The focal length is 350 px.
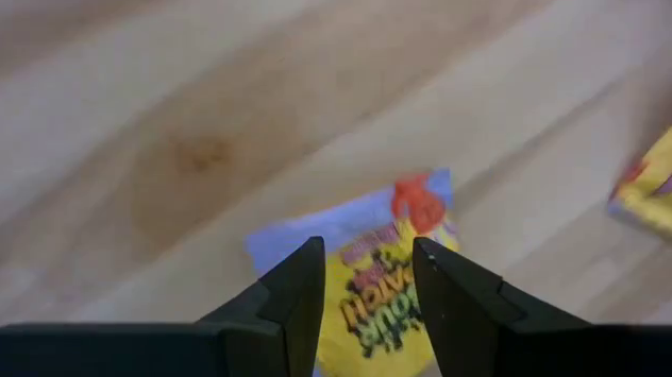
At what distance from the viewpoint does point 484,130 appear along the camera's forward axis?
0.451 feet

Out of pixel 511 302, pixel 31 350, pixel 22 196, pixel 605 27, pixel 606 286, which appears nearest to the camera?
pixel 31 350

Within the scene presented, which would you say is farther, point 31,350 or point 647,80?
point 647,80

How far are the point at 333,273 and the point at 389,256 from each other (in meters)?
0.023

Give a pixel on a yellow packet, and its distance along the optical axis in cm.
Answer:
[374,289], 13.3 cm

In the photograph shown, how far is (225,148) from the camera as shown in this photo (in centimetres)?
11.8

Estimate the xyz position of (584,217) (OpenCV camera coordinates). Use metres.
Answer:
(0.115, 0.013, 0.157)

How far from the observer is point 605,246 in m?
0.163

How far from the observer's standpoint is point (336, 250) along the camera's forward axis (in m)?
0.130

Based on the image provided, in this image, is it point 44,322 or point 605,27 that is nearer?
point 44,322

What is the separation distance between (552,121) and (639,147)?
1.99 inches

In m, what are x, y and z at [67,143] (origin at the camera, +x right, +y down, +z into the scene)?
(-0.084, -0.014, 0.108)

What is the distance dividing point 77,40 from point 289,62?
2.50 inches

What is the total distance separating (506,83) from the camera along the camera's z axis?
0.136 meters

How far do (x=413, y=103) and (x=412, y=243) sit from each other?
0.177 ft

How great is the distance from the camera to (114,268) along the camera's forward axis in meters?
0.118

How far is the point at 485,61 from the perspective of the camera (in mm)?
132

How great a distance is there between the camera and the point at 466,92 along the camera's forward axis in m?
0.133
